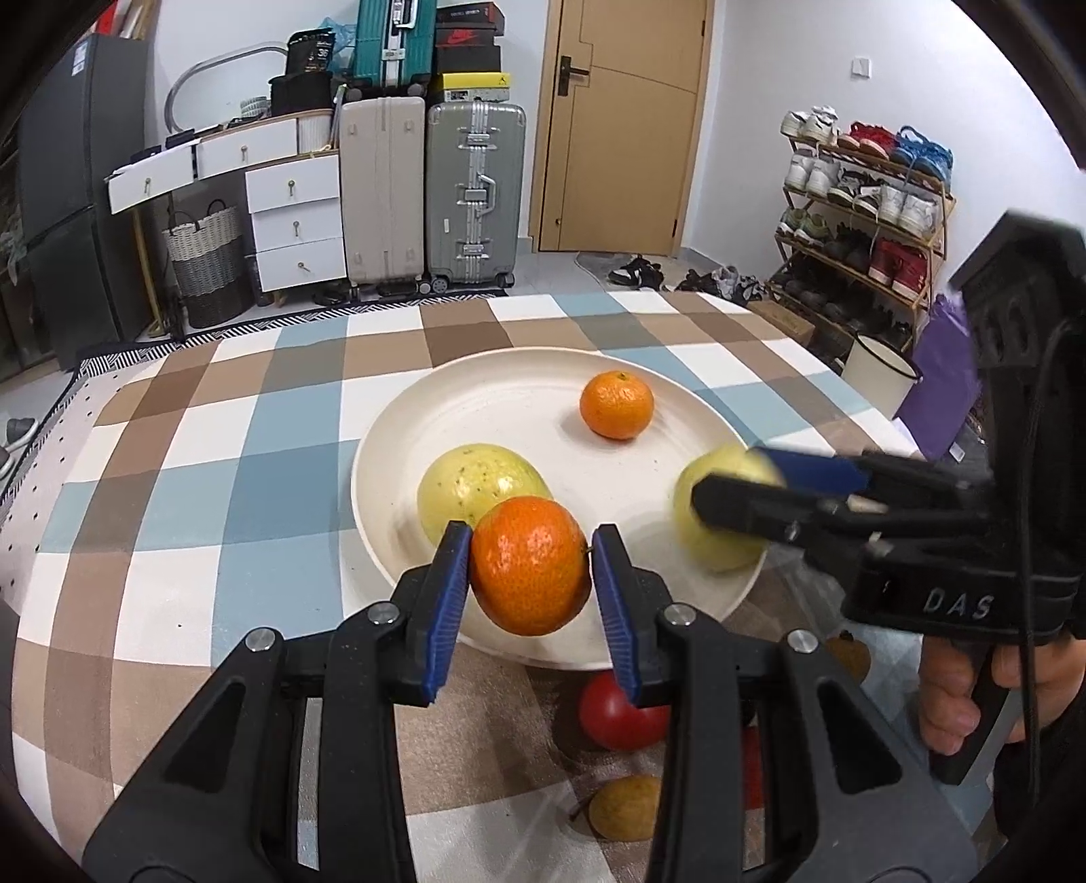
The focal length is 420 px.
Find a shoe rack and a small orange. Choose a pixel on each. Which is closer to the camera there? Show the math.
Shoe rack: pixel (863, 218), depth ≈ 114.9 cm
Small orange: pixel (616, 405), depth ≈ 26.6 cm
Compare the depths: 26.6 < 114.9
Answer: small orange
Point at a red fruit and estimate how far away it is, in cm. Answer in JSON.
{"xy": [615, 714], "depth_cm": 12.8}
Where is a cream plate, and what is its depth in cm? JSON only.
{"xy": [516, 401], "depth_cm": 30.1}
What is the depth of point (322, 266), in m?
1.631
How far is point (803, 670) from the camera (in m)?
0.051
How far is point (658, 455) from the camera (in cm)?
27.1
